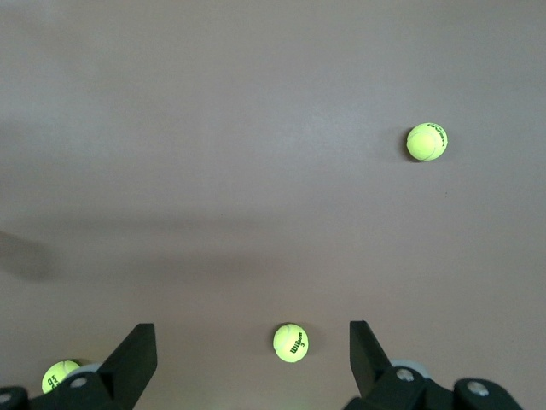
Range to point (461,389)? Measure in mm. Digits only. 96
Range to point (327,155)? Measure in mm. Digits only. 627
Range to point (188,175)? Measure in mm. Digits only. 634
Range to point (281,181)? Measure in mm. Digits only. 634
